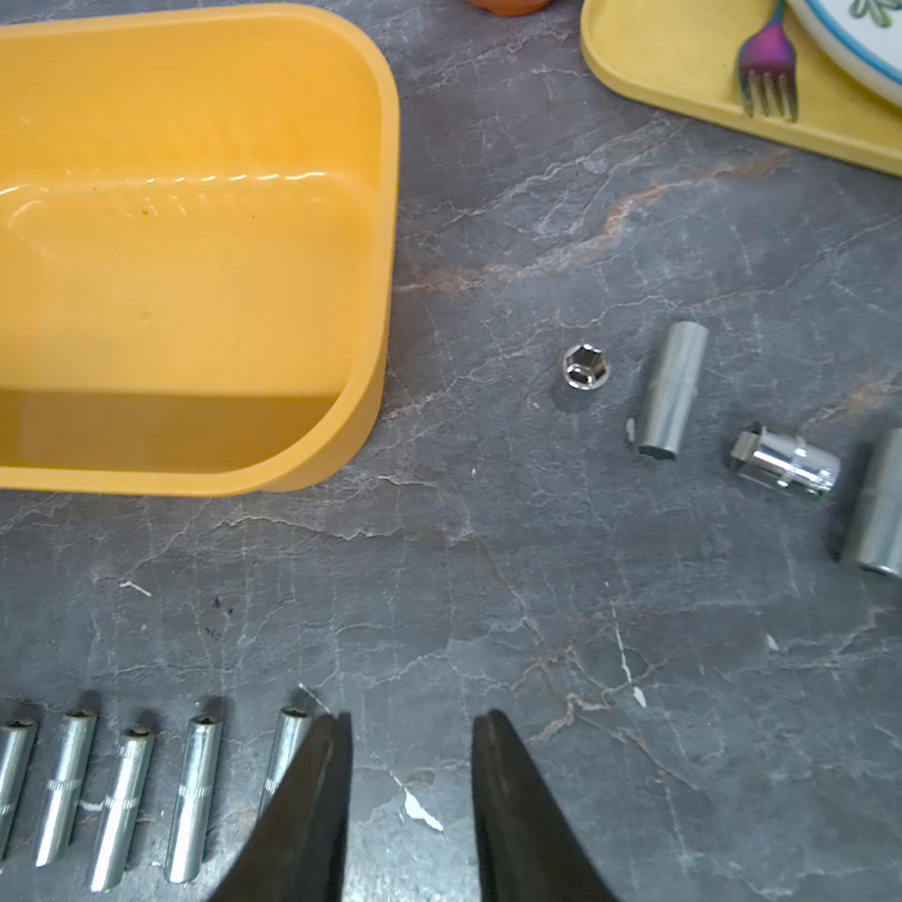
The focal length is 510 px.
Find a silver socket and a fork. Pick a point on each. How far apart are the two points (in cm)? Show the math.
Silver socket: at (65, 785), depth: about 18.4 cm
Fork: at (768, 54), depth: about 21.9 cm
Offset in the image plane: about 39.3 cm
Depth offset = 21.9 - 18.4 = 3.5 cm
Distance = sqrt(offset in the image plane^2 + depth offset^2) = sqrt(39.3^2 + 3.5^2) = 39.5 cm
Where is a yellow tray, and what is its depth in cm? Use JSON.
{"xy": [662, 48], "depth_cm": 22.8}
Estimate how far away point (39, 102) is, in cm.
21.5
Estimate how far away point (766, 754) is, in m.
0.168
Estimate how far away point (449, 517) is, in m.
0.198
